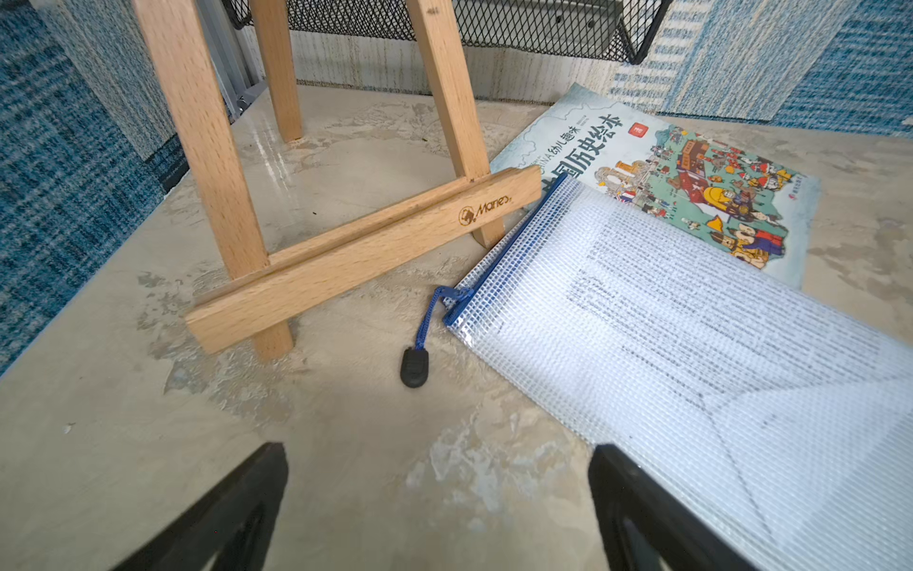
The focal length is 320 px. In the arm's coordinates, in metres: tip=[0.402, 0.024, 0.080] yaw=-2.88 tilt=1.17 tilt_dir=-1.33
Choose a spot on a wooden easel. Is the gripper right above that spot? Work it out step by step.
Wooden easel: at (280, 282)
Going straight down, the gripper lands at: (439, 493)
Error right in the picture ≈ -0.068 m
Error up in the picture ≈ 0.062 m
Picture right, in the arm's axes = (cos(yaw), sin(yaw)) = (cos(-2.88), sin(-2.88)) = (-0.966, -0.259)
Picture up, in the arm's axes = (-sin(yaw), cos(yaw)) = (0.259, -0.966)
Move = error right × picture right + error up × picture up = -0.068 × (-0.966, -0.259) + 0.062 × (0.259, -0.966) = (0.082, -0.042) m
New position = tip + move = (0.402, 0.024) + (0.082, -0.042) = (0.484, -0.018) m
Length of the move = √(0.082² + (-0.042)²) = 0.092 m
Lined up (within 0.02 m)? 0.092 ≥ 0.02, so no
